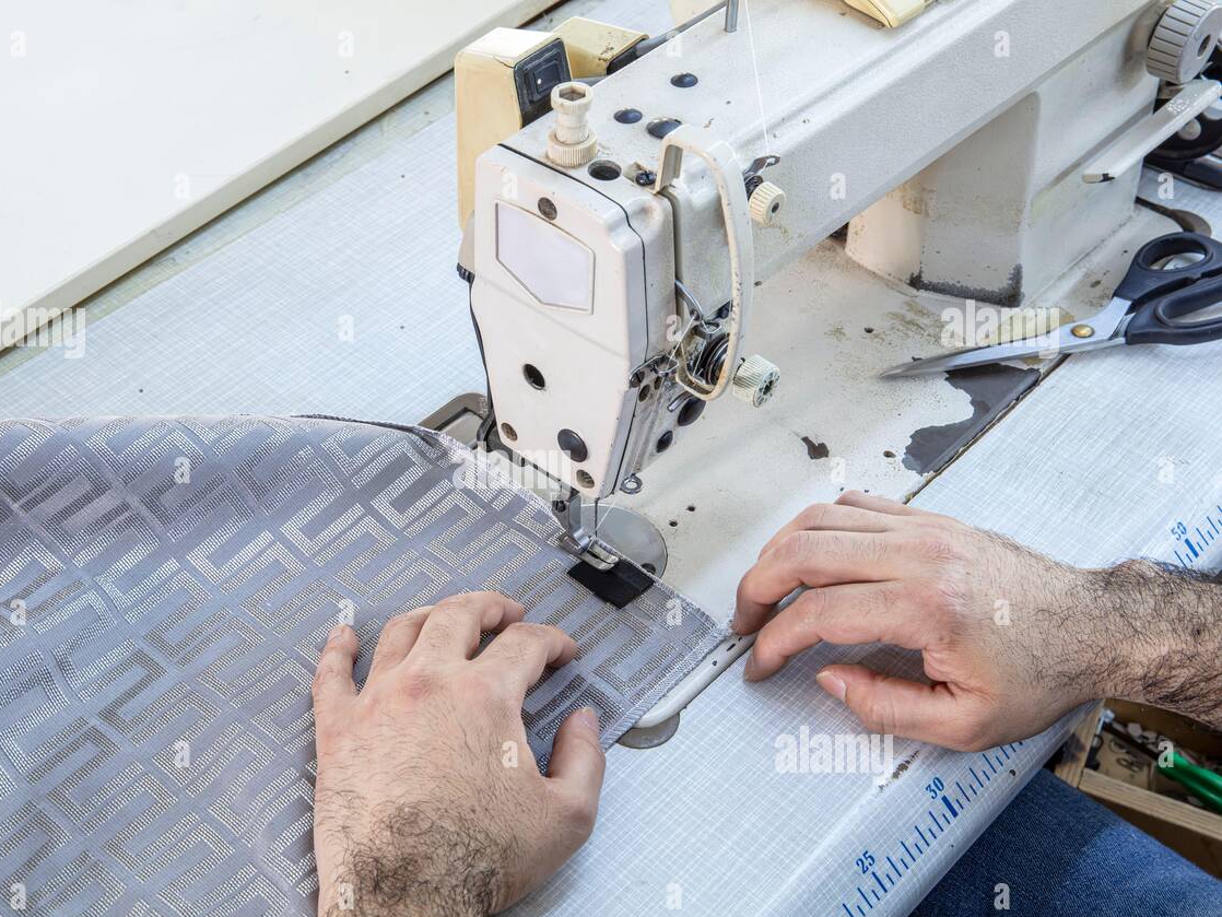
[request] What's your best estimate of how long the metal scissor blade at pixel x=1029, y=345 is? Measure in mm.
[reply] 130 millimetres
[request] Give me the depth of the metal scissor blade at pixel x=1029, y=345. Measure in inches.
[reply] 43.8 inches
